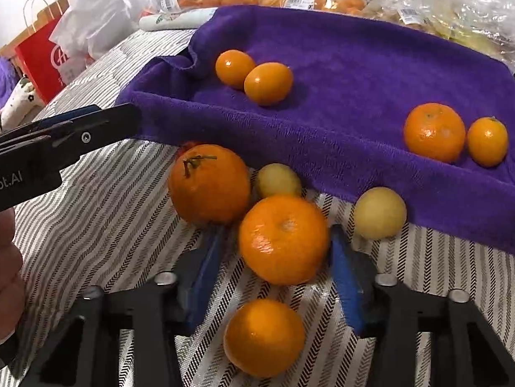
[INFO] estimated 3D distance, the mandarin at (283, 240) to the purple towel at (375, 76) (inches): 7.3
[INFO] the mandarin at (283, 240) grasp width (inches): 1.6
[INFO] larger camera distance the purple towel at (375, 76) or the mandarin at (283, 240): purple towel
